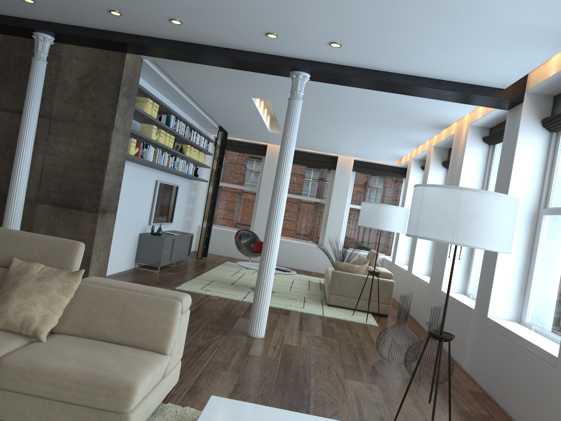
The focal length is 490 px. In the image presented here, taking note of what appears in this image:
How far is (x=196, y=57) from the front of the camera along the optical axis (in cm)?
536

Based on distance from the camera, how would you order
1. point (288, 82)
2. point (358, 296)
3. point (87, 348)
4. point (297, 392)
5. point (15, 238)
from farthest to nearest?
point (358, 296) > point (288, 82) > point (297, 392) > point (15, 238) > point (87, 348)

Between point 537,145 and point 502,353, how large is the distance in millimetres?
2111

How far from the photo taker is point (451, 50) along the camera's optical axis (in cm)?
419

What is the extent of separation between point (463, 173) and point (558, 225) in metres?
2.33

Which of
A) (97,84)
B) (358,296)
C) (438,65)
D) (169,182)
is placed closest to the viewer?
(438,65)

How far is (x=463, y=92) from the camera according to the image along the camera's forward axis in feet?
16.4

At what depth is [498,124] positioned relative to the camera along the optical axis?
252 inches

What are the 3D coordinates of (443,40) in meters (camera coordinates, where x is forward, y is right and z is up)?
(4.01, 1.34, 1.40)

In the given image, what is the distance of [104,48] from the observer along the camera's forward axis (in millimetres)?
5613

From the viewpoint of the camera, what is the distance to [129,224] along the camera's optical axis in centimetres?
775

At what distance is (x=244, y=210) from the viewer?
1274 cm

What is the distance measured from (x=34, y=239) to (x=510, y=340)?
398cm

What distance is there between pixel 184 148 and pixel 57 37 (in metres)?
3.82

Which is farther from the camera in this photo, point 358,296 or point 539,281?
point 358,296

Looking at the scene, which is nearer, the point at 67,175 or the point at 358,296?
the point at 67,175

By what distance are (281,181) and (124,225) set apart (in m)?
3.41

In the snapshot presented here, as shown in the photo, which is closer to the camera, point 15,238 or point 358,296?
point 15,238

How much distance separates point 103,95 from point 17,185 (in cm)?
140

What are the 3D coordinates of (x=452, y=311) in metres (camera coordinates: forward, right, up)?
(6.09, 2.15, -1.26)

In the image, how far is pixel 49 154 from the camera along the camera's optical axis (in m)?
5.73

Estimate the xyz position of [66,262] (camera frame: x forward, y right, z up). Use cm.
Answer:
(327, -144, -35)

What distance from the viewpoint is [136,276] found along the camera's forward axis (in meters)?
7.62
